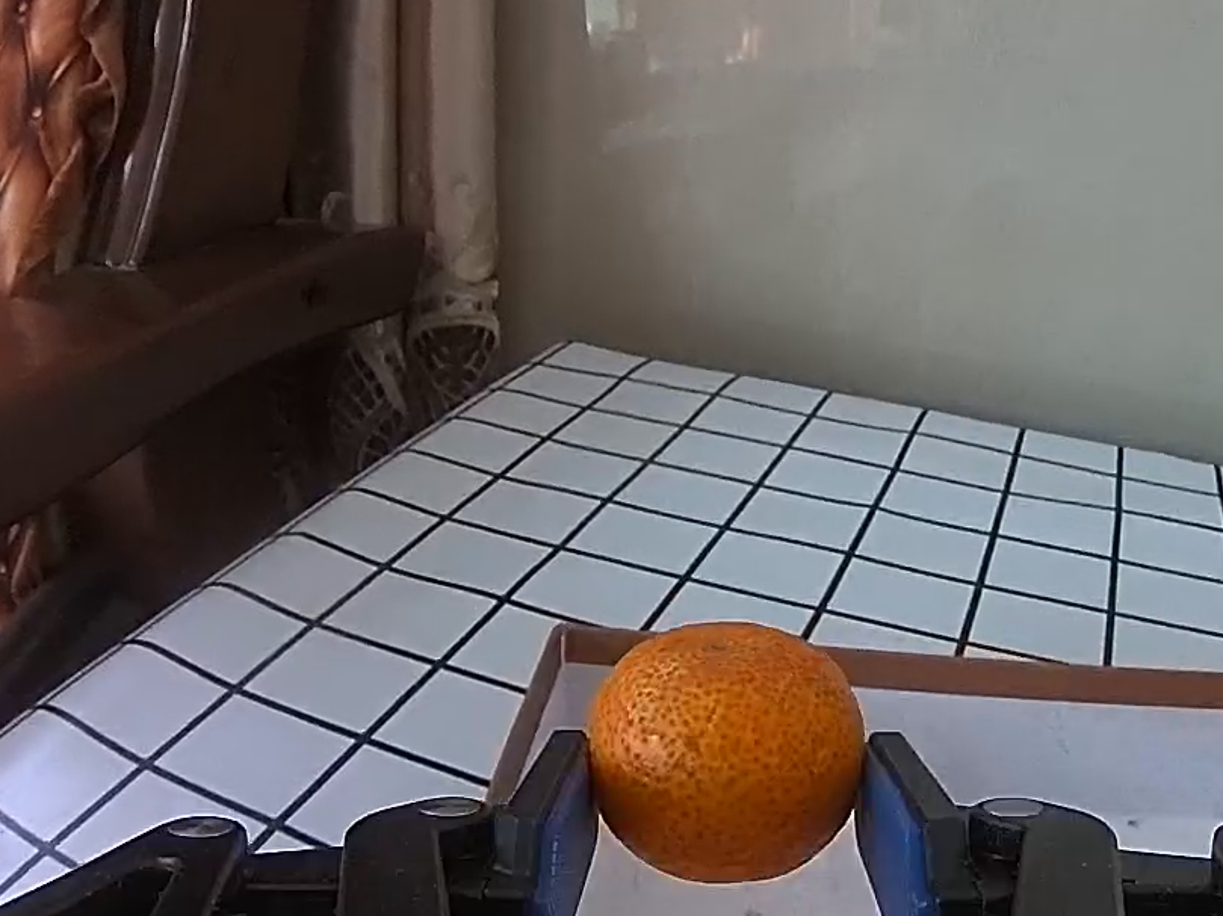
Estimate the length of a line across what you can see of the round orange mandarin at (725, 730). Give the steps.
Real span ≈ 3.4 cm
Edge pixels: (714, 621), (741, 883)
Span in pixels = sqrt((741 - 714)^2 + (883 - 621)^2) = 263 px
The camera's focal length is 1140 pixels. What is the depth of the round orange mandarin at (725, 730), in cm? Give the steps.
Depth = focal length * real span / span in pixels = 1140 * 3.4 / 263 = 14.7 cm
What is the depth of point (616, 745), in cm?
13.9
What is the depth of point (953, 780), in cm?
27.5
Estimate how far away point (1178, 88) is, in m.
0.48
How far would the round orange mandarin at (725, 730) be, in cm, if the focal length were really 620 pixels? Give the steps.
Depth = focal length * real span / span in pixels = 620 * 3.4 / 263 = 8.0 cm
